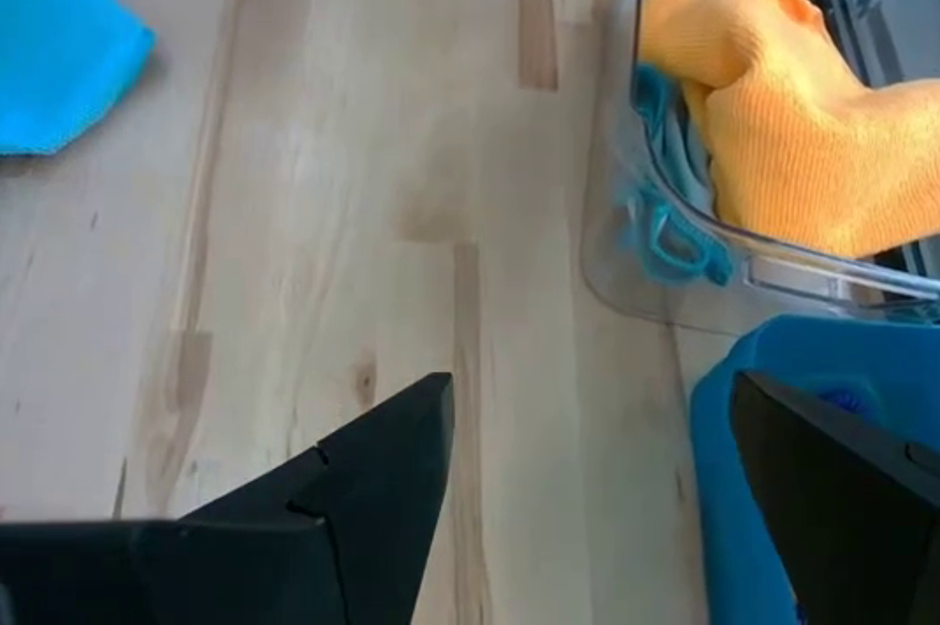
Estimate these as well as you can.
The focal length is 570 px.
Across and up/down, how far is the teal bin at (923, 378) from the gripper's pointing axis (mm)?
162 millimetres right / 69 millimetres down
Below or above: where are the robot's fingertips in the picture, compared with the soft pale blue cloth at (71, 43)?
below
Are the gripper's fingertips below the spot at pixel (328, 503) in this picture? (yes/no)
no
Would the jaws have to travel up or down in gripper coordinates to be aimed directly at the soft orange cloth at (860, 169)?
up
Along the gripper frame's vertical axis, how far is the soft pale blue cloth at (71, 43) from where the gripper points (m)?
0.075 metres up
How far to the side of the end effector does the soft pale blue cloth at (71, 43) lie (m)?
0.216 metres left
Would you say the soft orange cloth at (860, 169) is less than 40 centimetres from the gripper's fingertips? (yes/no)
yes
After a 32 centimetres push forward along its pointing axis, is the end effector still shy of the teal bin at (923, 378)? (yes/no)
no
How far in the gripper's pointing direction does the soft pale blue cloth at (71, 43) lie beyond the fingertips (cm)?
16.9 centimetres
